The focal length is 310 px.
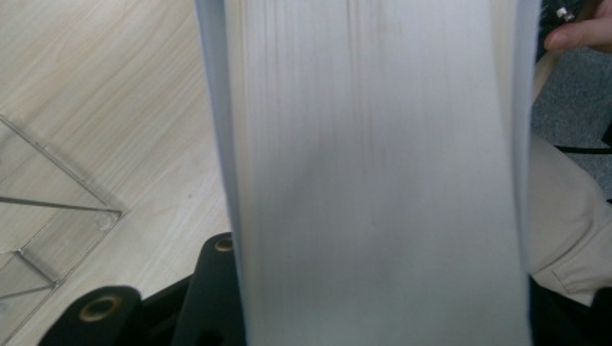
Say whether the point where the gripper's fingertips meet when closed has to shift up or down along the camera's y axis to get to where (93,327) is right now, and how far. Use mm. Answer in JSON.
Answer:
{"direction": "down", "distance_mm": 22}

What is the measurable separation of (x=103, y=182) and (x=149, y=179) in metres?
0.042

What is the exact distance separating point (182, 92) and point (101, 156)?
0.097 m

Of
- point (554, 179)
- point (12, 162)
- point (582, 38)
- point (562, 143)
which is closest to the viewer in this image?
point (582, 38)

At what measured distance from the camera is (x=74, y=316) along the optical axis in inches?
2.41

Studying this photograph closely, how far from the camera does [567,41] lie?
258 mm

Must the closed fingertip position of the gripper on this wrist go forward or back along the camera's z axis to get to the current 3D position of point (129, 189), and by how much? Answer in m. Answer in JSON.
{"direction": "forward", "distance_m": 0.179}

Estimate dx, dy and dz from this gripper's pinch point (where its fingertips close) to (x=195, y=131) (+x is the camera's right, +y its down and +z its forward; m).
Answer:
(-0.119, -0.049, 0.195)

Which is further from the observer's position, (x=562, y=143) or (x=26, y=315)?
(x=562, y=143)

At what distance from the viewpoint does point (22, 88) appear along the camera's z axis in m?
0.298

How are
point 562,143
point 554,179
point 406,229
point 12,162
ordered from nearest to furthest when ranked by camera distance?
point 406,229
point 12,162
point 554,179
point 562,143

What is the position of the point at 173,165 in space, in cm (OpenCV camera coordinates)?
(-12.7, -0.8, 30.1)

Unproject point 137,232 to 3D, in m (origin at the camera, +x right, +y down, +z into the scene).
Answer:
(-0.155, 0.055, 0.287)

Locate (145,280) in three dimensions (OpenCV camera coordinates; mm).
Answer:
(-145, 96, 280)

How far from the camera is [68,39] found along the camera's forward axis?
0.311 meters

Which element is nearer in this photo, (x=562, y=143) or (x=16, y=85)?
(x=16, y=85)

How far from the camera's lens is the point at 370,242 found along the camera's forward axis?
5.9 centimetres

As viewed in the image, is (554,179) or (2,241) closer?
(2,241)

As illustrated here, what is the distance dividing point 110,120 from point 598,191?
57.3cm

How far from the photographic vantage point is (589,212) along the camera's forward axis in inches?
14.93

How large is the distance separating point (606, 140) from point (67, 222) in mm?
1521

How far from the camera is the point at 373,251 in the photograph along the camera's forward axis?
0.194 ft

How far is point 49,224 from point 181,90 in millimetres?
171

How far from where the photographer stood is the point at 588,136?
1.092 meters

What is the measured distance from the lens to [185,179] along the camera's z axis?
0.300 metres

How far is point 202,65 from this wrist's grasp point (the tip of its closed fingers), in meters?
0.263

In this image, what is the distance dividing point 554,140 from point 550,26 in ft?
3.433
